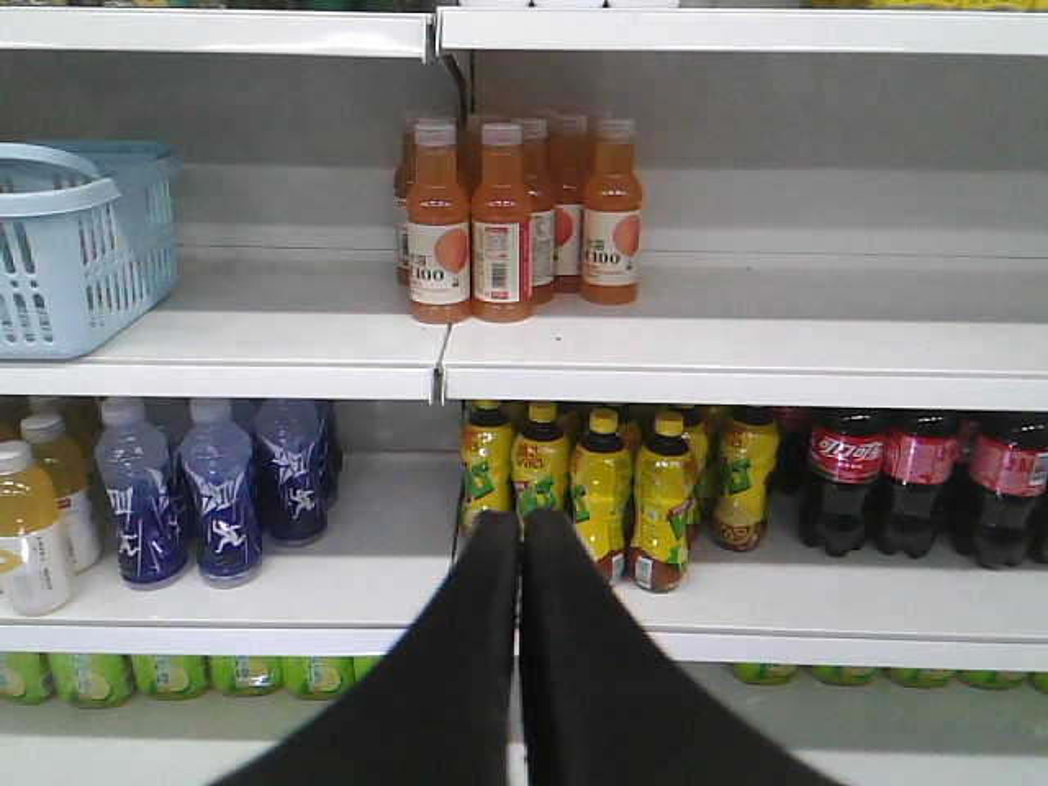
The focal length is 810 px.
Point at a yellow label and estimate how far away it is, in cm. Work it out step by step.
Location: (601, 475)
Opposite edges: (572, 502), (627, 502)
Size in the image = 627 - 572 = 55 px
True size ≈ 6.0 cm
Distance from the camera = focal length * true size / size in the image = 810 * 6.0 / 55 = 88.4 cm
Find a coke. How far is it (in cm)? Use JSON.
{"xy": [845, 449], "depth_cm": 91.9}
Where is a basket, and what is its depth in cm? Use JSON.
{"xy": [85, 205], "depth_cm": 69.0}
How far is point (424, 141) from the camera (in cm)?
78.6
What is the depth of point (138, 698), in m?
1.09
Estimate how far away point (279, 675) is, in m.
1.10
